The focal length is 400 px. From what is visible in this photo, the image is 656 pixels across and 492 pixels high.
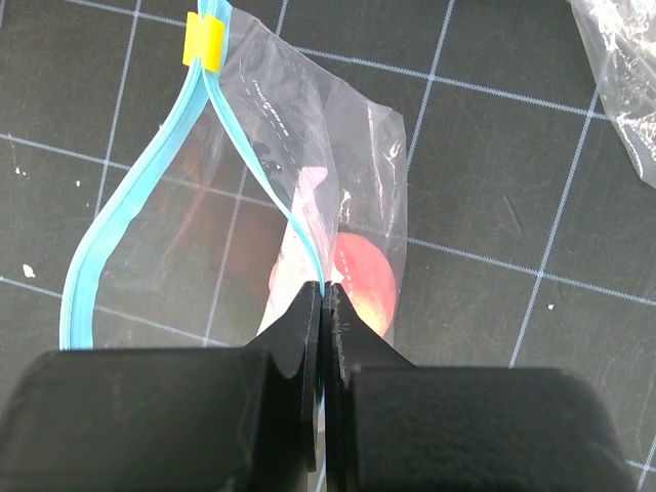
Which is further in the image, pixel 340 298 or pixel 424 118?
pixel 424 118

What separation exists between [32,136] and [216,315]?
19.4 centimetres

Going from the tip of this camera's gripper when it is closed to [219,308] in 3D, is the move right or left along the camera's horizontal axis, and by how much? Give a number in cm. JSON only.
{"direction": "left", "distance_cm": 7.7}

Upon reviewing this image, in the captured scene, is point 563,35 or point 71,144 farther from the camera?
point 71,144

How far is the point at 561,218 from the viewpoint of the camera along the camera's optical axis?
262 millimetres

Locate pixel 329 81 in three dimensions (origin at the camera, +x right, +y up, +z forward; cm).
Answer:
(0.0, 11.1, 27.0)

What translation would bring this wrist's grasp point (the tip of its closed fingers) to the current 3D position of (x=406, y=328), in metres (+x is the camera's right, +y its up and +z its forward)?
(0.056, -0.040, 0.129)

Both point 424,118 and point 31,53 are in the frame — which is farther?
point 31,53

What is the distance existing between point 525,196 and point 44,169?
347mm

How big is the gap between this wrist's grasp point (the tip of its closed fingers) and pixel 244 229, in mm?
151

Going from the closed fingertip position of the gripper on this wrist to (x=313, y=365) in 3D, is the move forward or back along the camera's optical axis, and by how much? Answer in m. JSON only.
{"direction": "back", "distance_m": 0.073}

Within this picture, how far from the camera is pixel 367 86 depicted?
26.9 cm

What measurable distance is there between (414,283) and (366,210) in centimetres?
6.1

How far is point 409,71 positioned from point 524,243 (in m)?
0.138

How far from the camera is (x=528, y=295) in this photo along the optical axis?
0.879 ft

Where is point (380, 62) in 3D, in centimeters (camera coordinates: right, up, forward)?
(3.4, 12.3, 26.7)

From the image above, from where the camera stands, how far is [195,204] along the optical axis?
0.288 metres

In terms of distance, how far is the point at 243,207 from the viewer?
28.5cm

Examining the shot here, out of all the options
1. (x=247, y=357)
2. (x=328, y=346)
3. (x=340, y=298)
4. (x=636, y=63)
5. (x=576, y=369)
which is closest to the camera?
(x=247, y=357)

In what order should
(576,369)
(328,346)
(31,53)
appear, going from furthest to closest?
(31,53)
(576,369)
(328,346)

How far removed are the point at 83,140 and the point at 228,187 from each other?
0.116 meters

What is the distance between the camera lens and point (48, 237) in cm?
30.3

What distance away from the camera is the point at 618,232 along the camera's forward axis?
0.259 m

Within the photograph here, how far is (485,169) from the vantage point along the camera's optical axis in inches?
10.43

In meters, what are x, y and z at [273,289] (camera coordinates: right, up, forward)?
(-0.040, -0.031, 0.287)

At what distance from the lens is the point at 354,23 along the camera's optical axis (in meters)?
0.267

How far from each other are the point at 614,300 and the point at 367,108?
207 mm
